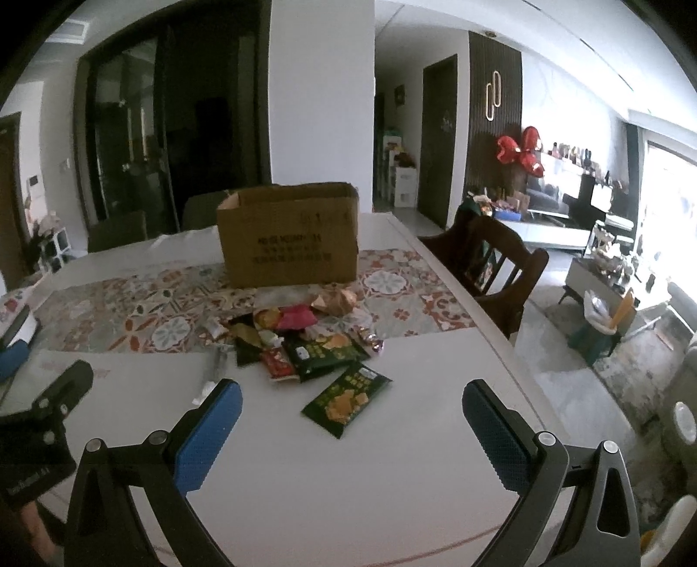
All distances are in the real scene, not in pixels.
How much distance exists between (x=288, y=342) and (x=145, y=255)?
64.5cm

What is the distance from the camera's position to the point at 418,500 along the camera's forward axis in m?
0.18

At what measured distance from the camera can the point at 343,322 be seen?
0.38 meters

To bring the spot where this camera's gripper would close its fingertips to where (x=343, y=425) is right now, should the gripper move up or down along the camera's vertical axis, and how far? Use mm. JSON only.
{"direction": "down", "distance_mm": 83}

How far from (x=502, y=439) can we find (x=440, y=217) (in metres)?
3.26

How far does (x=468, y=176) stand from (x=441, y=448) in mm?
2706

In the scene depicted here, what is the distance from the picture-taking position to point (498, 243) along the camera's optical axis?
597 mm

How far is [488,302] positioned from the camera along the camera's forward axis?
1.626ft

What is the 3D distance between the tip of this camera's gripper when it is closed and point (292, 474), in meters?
0.15

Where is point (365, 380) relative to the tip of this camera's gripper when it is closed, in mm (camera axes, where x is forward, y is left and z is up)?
(151, -13, -50)

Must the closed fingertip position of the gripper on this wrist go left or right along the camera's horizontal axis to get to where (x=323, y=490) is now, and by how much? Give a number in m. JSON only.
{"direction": "left", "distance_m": 0.026}

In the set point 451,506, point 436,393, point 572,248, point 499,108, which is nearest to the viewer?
point 451,506

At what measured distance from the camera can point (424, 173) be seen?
323.5cm

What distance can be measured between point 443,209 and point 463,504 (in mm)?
3133

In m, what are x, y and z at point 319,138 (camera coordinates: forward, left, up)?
(1.321, 0.189, 0.914)

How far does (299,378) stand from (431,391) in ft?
0.48

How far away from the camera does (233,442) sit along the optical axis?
222mm

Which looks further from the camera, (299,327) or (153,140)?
(153,140)

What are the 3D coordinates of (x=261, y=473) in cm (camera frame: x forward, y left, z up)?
(19.8, 8.4, -15.9)

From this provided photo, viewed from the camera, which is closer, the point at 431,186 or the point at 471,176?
the point at 471,176

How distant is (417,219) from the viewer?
3.29 metres

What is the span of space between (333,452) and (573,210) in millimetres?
3878

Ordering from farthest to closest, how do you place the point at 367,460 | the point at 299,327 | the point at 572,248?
the point at 572,248, the point at 299,327, the point at 367,460

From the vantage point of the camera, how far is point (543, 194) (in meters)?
2.34

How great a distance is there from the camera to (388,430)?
24.3cm

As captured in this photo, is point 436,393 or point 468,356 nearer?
point 436,393

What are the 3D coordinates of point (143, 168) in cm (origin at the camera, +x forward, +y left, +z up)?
(124.6, 142.6, 89.6)
